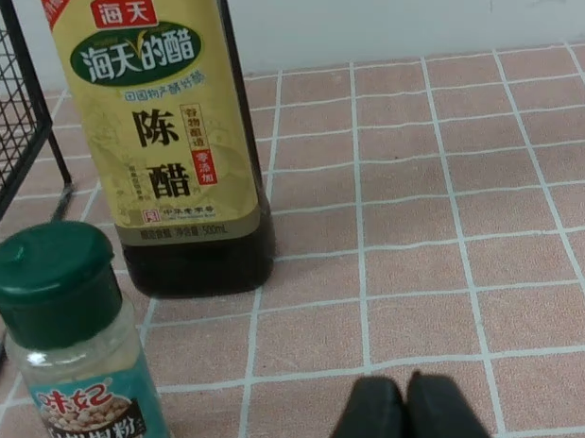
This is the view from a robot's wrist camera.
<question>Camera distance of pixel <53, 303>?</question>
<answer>26.4 centimeters</answer>
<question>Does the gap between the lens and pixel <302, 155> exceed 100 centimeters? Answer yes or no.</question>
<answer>no</answer>
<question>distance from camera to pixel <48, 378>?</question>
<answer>28.2 centimeters</answer>
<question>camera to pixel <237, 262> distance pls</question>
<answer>40.1 centimeters</answer>
